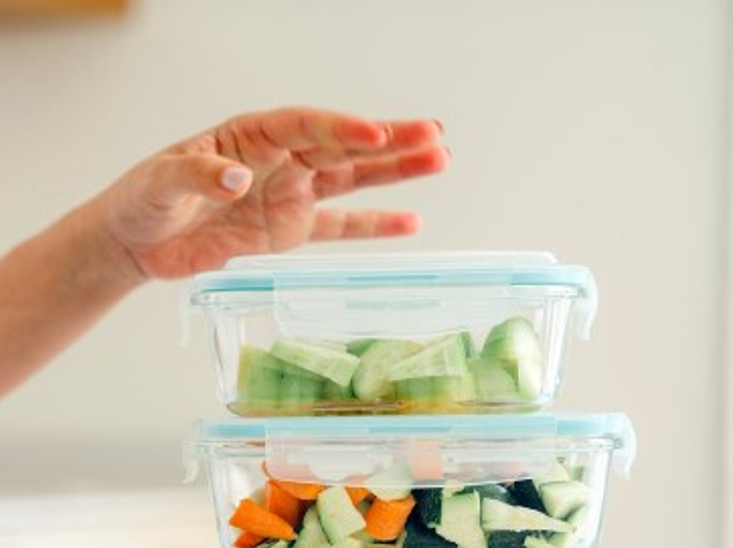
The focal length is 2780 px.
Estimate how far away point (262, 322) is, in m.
1.294
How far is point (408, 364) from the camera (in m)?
1.263
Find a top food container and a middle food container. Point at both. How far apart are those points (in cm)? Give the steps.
Top food container: pixel (393, 330), depth ≈ 126.7 cm
Middle food container: pixel (410, 486), depth ≈ 125.9 cm
Gap in the image plane ≈ 7.1 cm
Depth gap = 126.7 - 125.9 = 0.8 cm
Distance = √(gap in the image plane² + depth gap²) = √(7.1² + 0.8²) = 7.1 cm
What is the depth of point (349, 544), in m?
1.266
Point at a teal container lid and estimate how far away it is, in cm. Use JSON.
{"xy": [422, 429], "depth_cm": 125.7}
